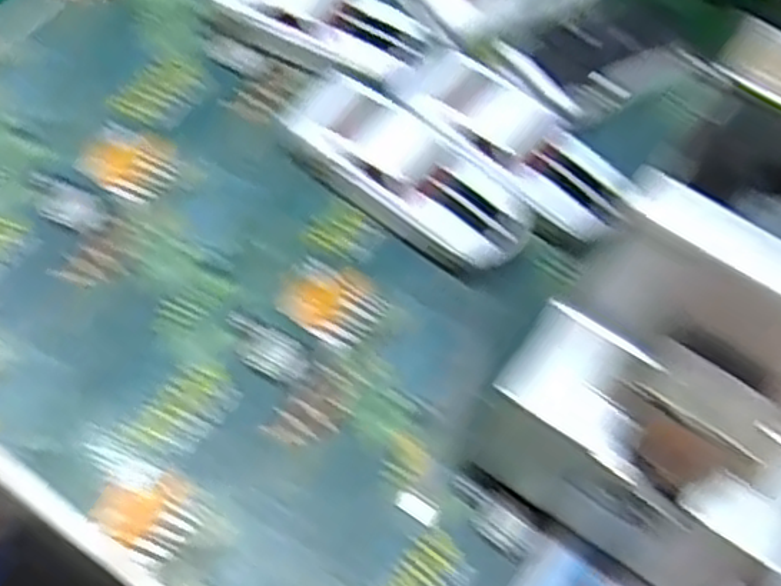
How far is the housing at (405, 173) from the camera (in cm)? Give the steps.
Edge pixels: (296, 96), (517, 254)
Physical size: about 14.6 cm
Apparent size = sqrt((517 - 296)^2 + (254 - 96)^2) = 272 px
Focal length: about 890 px
Distance = focal length * physical size / apparent size = 890 * 14.6 / 272 = 47.8 cm
